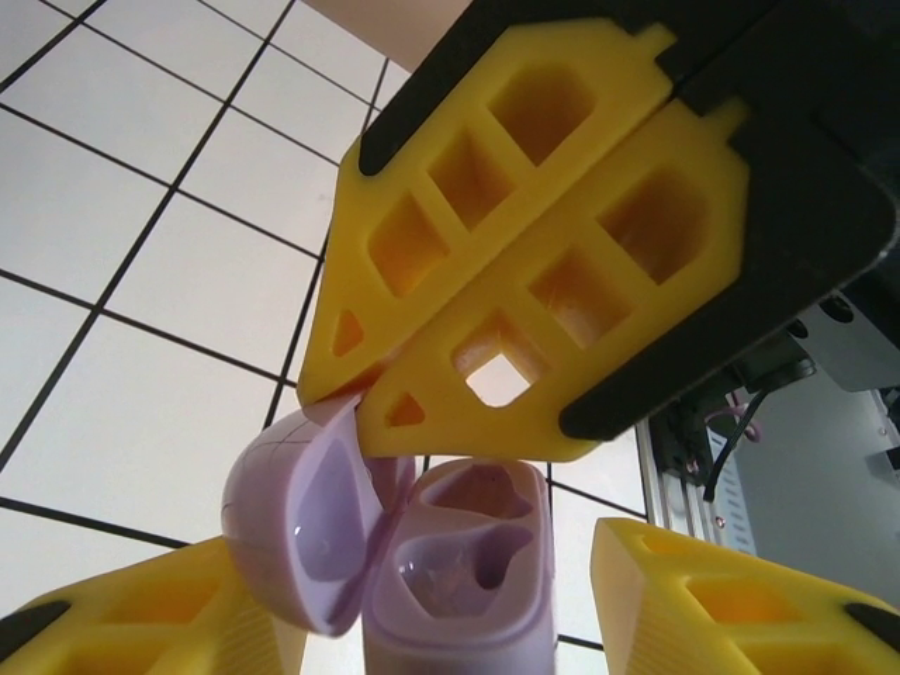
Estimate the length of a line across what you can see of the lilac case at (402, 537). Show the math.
Real size ≈ 3.9 cm
Edge pixels: (227, 537), (550, 537)
Size in pixels = 550 − 227 = 323 px
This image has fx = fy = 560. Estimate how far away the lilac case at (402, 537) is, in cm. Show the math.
Distance from the camera = focal length × real size / size in pixels = 560 × 3.9 / 323 = 6.8 cm
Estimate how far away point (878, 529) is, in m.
0.642
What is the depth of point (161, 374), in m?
0.284
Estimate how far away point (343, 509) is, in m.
0.070
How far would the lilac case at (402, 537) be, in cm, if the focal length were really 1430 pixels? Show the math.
Distance from the camera = focal length × real size / size in pixels = 1430 × 3.9 / 323 = 17.3 cm
